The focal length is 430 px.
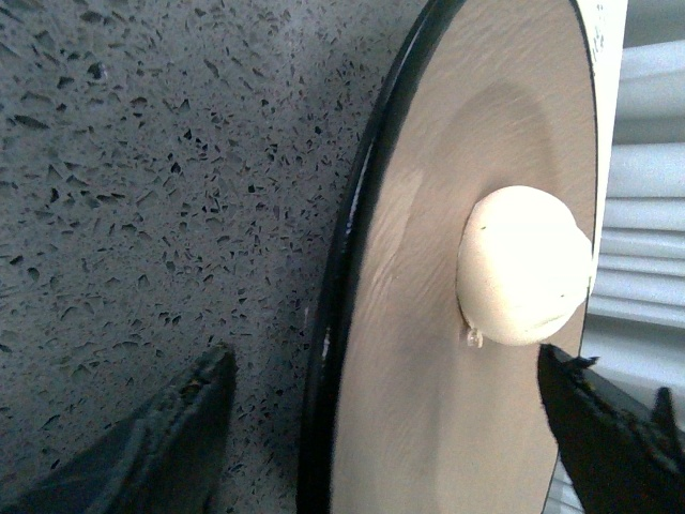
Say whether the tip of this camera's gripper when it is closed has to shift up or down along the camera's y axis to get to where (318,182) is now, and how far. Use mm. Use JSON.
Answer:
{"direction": "up", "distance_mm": 45}

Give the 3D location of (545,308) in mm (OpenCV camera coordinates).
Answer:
(63, 15, 132)

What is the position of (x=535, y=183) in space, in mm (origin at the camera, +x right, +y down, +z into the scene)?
(80, -32, 175)

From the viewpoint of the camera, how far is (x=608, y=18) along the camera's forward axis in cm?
41.3

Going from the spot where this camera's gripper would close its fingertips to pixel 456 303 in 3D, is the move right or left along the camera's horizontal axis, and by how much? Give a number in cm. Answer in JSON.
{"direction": "right", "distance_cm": 3.2}

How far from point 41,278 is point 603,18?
496 mm

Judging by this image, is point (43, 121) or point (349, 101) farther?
point (349, 101)

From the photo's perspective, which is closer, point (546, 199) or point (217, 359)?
point (217, 359)

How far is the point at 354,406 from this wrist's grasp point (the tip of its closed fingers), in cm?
3.4

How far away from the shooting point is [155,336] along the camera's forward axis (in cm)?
8.8

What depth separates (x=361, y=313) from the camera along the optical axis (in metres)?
0.065

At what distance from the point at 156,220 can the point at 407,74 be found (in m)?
0.056

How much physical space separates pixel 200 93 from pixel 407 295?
2.91 inches

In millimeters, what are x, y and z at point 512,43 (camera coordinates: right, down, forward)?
(44, -57, 110)

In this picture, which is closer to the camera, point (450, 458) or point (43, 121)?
point (43, 121)

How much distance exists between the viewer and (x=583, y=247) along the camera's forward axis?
135 mm

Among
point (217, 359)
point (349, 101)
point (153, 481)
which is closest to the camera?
point (153, 481)

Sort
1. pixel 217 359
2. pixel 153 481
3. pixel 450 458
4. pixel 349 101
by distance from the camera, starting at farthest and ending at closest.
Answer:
pixel 450 458, pixel 349 101, pixel 217 359, pixel 153 481

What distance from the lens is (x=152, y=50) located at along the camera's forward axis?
81 millimetres

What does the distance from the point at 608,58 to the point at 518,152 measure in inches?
15.10

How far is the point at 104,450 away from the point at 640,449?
86 mm

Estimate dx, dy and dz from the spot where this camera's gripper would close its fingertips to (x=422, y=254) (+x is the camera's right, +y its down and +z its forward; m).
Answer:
(0.016, -0.025, 0.026)

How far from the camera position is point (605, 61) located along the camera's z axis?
1.389ft

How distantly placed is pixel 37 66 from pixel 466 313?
0.130 metres

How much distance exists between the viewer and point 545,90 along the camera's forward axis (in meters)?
0.143

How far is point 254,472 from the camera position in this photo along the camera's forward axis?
0.113 metres

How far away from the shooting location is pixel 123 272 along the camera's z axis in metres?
0.081
